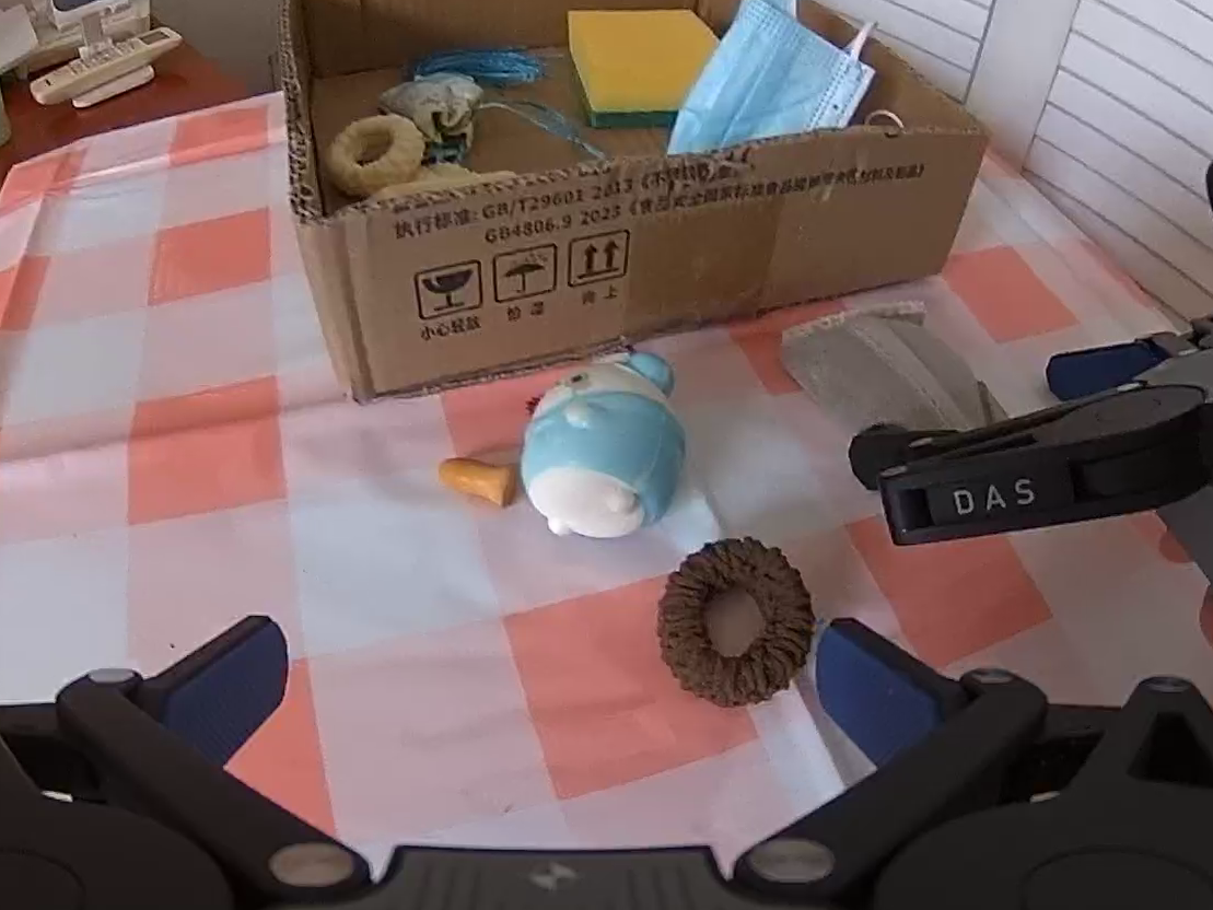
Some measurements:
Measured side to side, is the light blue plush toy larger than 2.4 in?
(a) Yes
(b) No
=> (b)
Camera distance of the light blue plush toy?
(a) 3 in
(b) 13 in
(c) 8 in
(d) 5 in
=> (c)
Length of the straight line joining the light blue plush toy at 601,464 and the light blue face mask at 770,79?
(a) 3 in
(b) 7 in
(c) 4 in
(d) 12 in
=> (b)
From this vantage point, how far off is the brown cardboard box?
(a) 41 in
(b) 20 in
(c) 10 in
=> (c)
